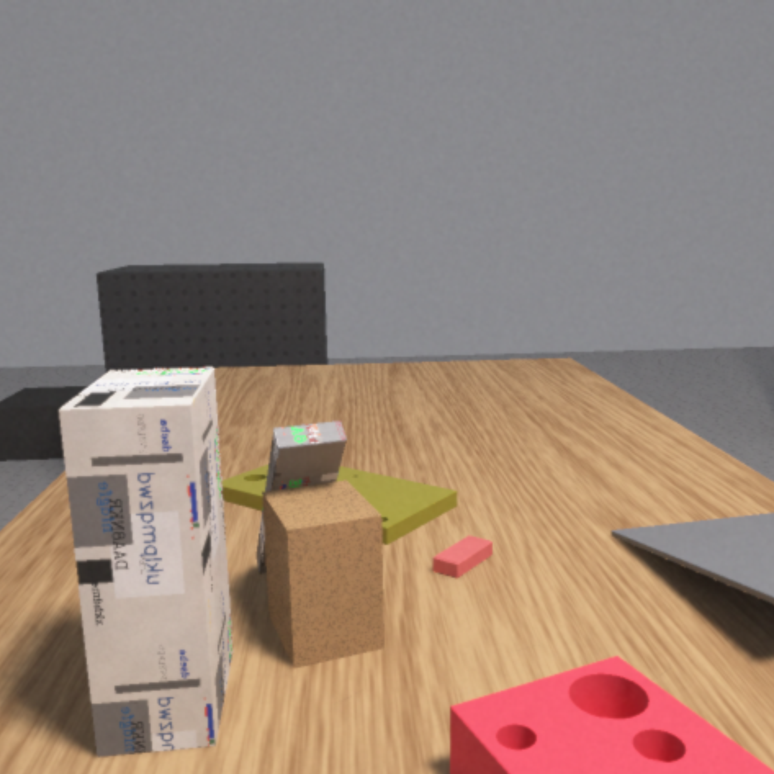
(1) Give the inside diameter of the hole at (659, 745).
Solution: 2.2 centimeters.
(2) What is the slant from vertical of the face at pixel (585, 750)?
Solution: 90 degrees.
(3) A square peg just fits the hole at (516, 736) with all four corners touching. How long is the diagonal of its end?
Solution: 1.8 centimeters.
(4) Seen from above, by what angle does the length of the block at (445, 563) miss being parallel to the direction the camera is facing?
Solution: 38 degrees.
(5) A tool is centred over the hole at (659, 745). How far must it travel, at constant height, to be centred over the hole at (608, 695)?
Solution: 3.9 centimeters.
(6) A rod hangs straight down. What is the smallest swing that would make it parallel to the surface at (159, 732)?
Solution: 0 degrees.
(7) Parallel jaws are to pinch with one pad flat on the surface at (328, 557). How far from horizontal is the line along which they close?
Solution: 0 degrees.
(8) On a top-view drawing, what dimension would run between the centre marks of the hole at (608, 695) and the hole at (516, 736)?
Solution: 5.5 centimeters.
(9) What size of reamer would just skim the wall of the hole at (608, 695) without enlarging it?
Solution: 3.7 centimeters.
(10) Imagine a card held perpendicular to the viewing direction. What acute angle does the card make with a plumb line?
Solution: 12 degrees.
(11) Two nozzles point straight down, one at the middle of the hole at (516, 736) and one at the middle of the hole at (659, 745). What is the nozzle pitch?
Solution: 6.0 centimeters.
